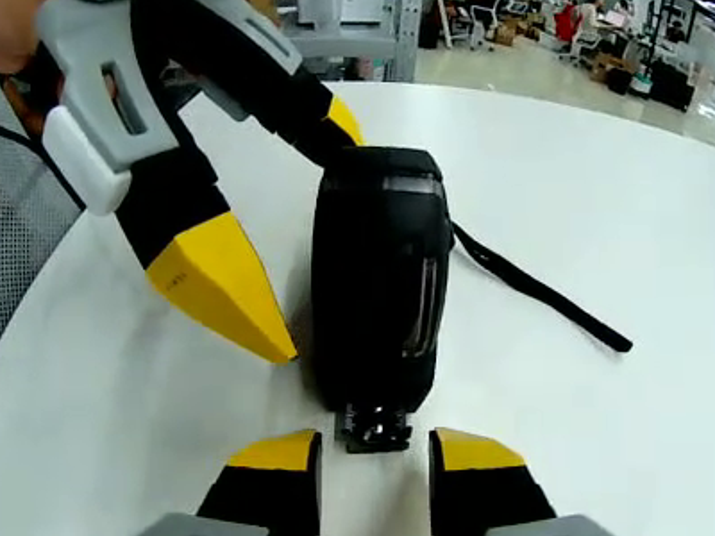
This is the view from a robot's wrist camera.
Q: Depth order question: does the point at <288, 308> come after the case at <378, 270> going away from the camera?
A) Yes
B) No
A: A
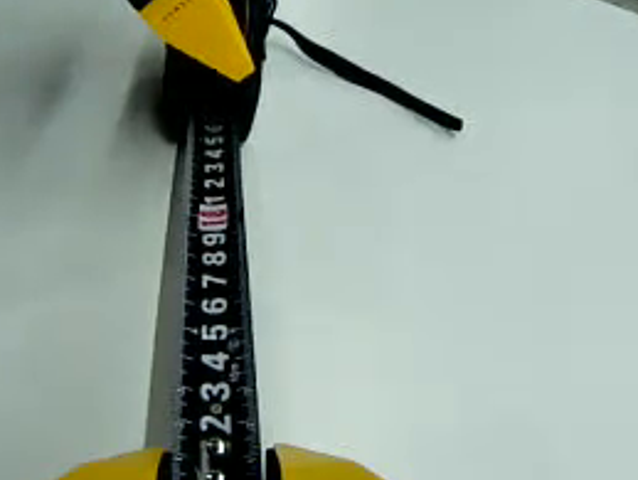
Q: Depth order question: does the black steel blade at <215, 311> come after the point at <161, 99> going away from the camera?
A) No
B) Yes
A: A
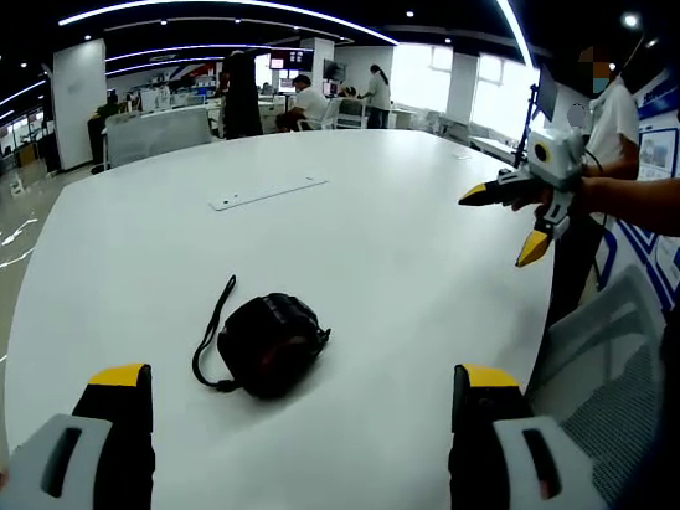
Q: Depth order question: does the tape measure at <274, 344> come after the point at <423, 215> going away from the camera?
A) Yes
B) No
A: B
